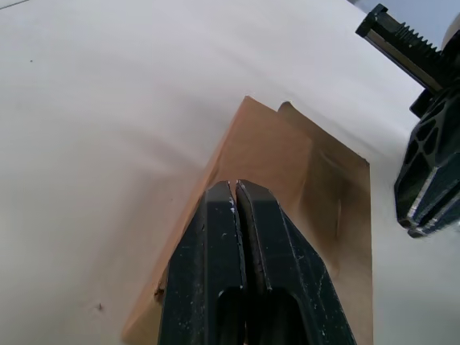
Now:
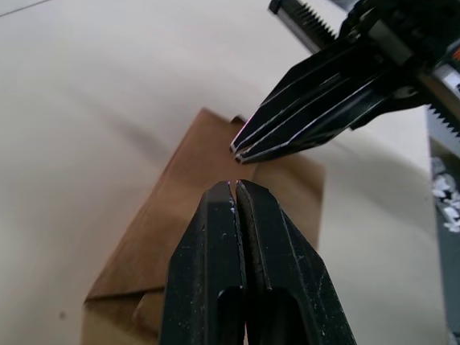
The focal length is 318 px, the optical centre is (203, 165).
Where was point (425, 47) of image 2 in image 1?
out of view
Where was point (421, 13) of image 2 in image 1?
out of view
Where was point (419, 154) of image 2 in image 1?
hidden
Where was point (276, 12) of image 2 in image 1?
moved
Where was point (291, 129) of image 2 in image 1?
moved
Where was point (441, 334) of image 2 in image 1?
out of view
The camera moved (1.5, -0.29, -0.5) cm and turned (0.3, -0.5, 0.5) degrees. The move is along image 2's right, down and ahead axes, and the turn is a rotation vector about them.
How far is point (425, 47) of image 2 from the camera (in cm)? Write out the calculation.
In image 1: out of view, so can't triangulate
Estimated depth ≈ 11.4 cm
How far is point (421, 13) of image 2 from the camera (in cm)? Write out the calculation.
In image 1: out of view, so can't triangulate
Estimated depth ≈ 11.4 cm
